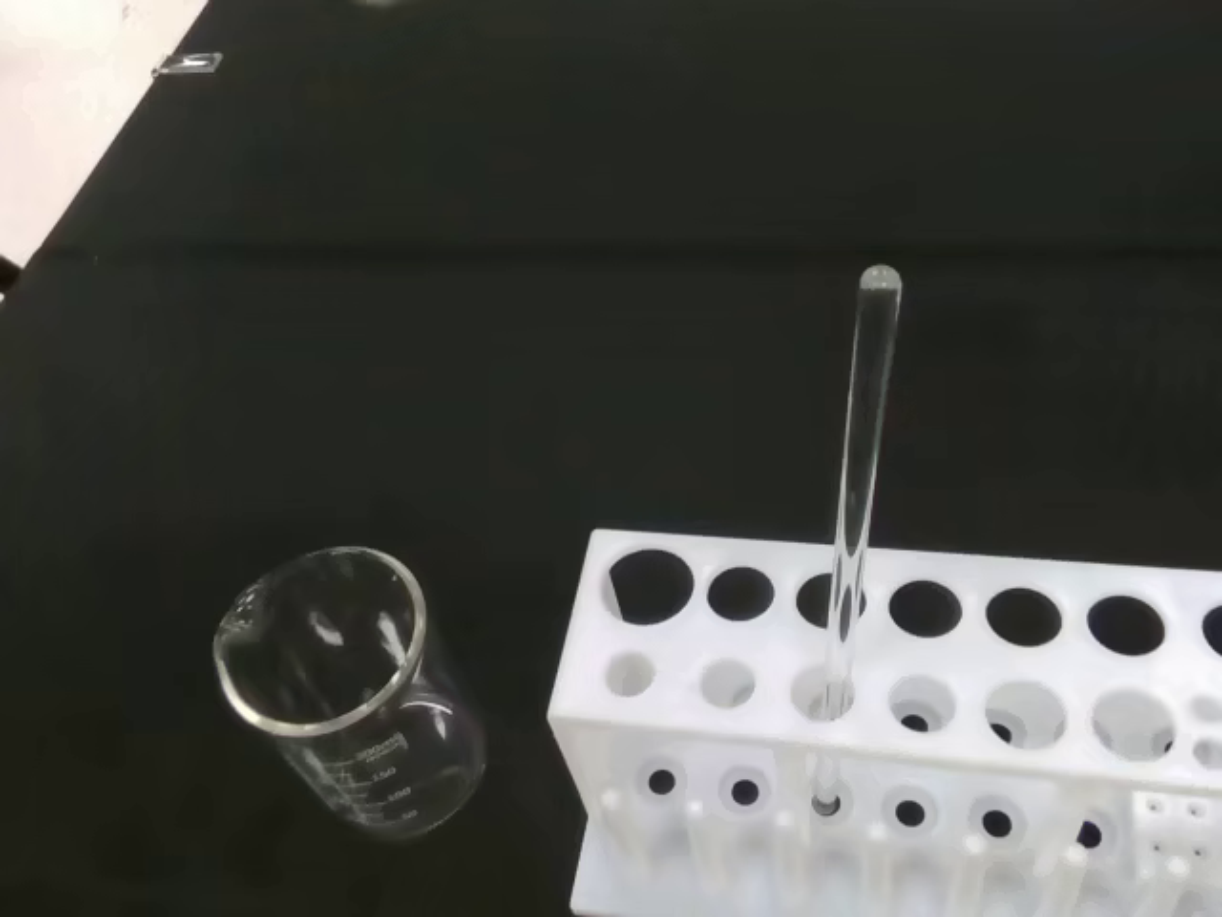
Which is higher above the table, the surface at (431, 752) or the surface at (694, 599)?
surface at (694, 599)
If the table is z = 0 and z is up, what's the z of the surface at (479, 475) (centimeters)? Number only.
0.0
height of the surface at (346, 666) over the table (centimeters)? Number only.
4.9
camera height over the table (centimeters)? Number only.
40.7
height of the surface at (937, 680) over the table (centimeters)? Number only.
8.8
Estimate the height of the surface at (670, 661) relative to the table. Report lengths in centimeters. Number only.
8.7
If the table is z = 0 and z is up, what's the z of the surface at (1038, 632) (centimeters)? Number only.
7.7
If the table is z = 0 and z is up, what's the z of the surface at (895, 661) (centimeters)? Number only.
8.9
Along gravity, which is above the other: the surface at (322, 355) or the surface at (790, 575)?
surface at (790, 575)
